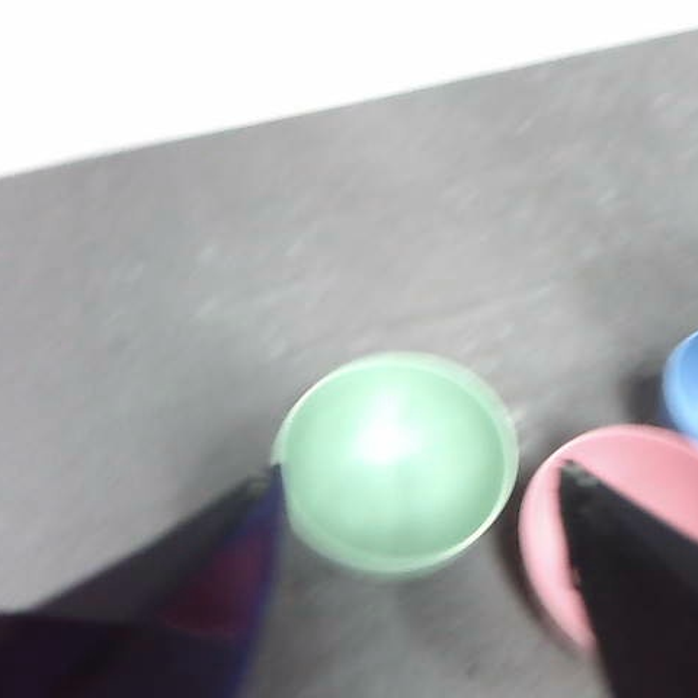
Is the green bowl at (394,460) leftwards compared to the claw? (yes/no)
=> yes
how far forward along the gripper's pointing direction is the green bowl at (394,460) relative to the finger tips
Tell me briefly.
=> Approx. 31.7 centimeters.
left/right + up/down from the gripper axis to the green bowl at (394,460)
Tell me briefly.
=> It's 2.0 centimeters left and 17.8 centimeters down.
